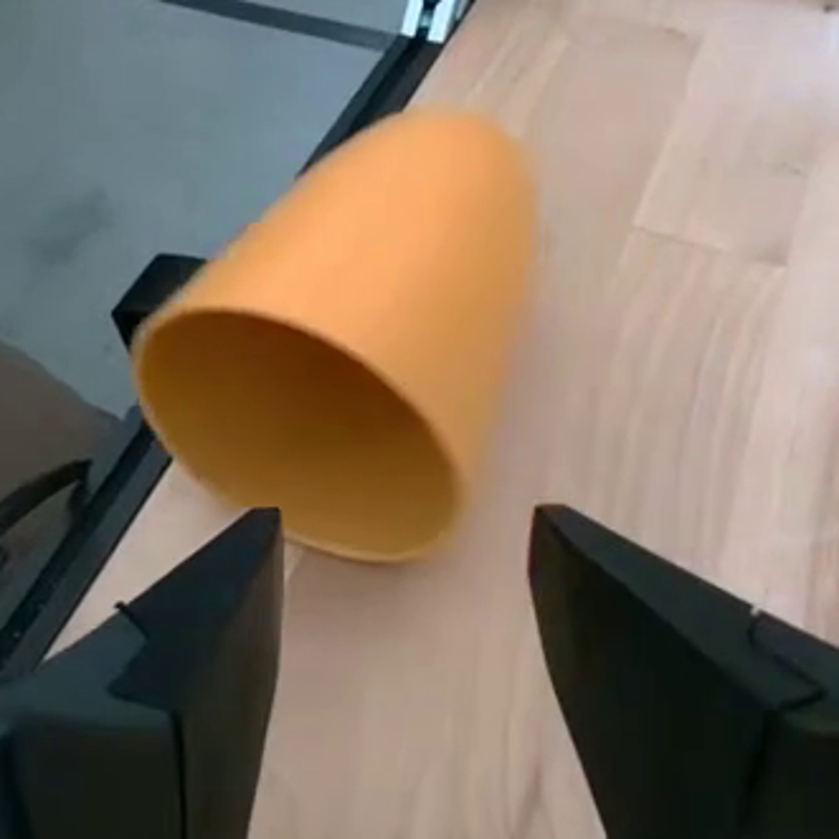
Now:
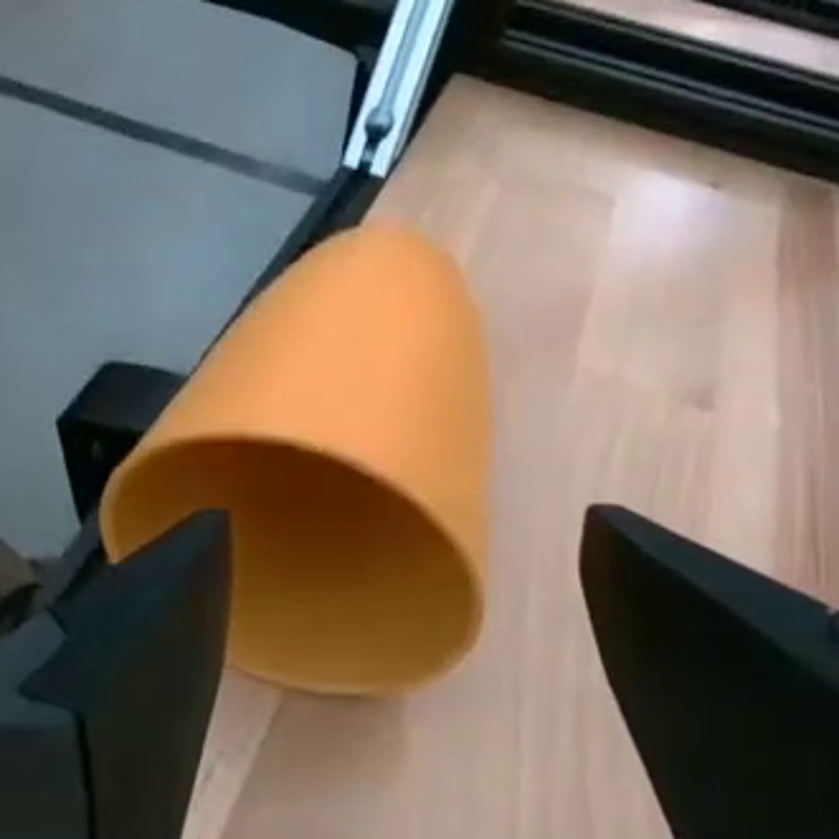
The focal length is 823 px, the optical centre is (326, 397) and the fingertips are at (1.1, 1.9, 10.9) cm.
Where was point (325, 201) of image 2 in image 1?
[378, 76]
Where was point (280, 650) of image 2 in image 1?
[294, 511]
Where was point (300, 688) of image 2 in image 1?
[313, 547]
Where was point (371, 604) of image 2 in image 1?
[367, 472]
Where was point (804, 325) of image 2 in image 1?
out of view
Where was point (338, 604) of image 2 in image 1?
[339, 472]
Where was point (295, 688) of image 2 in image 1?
[309, 546]
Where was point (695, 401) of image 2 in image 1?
[765, 257]
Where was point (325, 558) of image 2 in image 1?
[331, 430]
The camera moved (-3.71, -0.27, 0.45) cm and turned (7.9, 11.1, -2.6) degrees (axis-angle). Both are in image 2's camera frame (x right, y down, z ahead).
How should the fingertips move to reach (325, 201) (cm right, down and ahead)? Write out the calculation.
Same point in image 1: (378, 76)
Lens distortion: small
With the camera's turn undone = (378, 76) rotated by (-7.9, -11.1, 2.6) degrees = (230, 199)
Parallax in x = 230 - 325 = -95 px
Pixels from centre = 230 - 326 = -96 px
Depth = (focal length * move right - pixels from centre * move ahead) / parallax = (823 * (-3.71) - (-96) * 0.45) / (-95) = (-3053.33 - (-43.2)) / (-95) = -3010.13 / (-95) = 31.7 cm
Right of the camera = (x - centre x) * depth / focal length = (325 - 326) * 31.7 / 823 = 0.0 cm
Down from the camera = (y - centre y) * depth / focal length = (201 - 397) * 31.7 / 823 = -7.5 cm
Offset = (right, down, depth) - fingertips = (0.0, -7.5, 31.7) - (1.1, 1.9, 10.9) = (-1.1, -9.4, 20.8) cm
Would the fingertips close on that exact spot? no
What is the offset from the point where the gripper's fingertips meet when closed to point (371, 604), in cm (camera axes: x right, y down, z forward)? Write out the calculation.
Same point in image 1: (367, 472)
Lens distortion: small
With the camera's turn undone = (367, 472) rotated by (-7.9, -11.1, 2.6) degrees = (199, 588)
Parallax in x = 199 - 371 = -172 px
Pixels from centre = 199 - 326 = -127 px
Depth = (focal length * move right - pixels from centre * move ahead) / parallax = (823 * (-3.71) - (-127) * 0.45) / (-172) = (-3053.33 - (-57.15)) / (-172) = -2996.18 / (-172) = 17.4 cm
Right of the camera = (x - centre x) * depth / focal length = (371 - 326) * 17.4 / 823 = 1.0 cm
Down from the camera = (y - centre y) * depth / focal length = (604 - 397) * 17.4 / 823 = 4.4 cm
Offset = (right, down, depth) - fingertips = (1.0, 4.4, 17.4) - (1.1, 1.9, 10.9) = (-0.1, 2.5, 6.5) cm
Would the fingertips close on that exact spot? no
